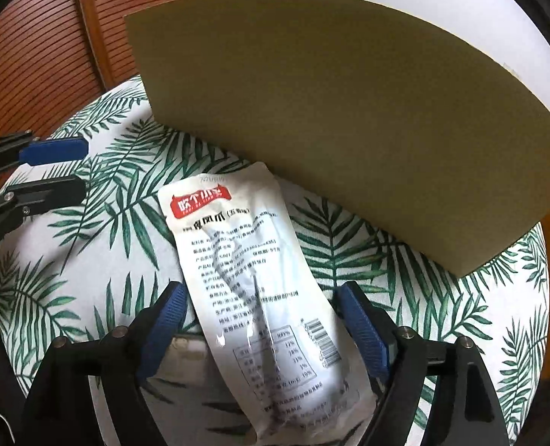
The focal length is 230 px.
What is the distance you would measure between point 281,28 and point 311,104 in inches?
1.62

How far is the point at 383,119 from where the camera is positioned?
0.087 m

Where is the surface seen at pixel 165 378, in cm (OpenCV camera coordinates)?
(-5.5, 8.0, 9.0)

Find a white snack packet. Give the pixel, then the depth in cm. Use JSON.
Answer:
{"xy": [246, 275], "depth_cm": 11.2}

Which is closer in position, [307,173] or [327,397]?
[327,397]

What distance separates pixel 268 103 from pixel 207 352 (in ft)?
0.446

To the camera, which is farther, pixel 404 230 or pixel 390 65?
pixel 404 230

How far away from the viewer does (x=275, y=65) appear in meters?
0.094

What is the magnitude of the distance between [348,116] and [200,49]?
94 millimetres

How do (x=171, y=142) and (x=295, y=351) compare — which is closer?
(x=295, y=351)

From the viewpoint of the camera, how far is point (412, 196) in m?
0.108

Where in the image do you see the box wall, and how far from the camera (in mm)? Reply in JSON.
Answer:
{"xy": [344, 124], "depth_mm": 101}

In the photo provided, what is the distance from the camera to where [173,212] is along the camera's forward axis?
13.2cm

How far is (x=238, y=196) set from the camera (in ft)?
0.458

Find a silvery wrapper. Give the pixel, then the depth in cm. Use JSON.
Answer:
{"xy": [255, 300], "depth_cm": 10.6}

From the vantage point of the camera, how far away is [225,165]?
16.8cm

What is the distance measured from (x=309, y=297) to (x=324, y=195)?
0.072 metres

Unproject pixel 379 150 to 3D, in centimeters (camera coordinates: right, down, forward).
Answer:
(5.1, -3.5, 10.1)

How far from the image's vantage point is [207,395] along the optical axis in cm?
8.8

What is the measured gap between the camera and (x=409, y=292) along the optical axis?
0.121 metres
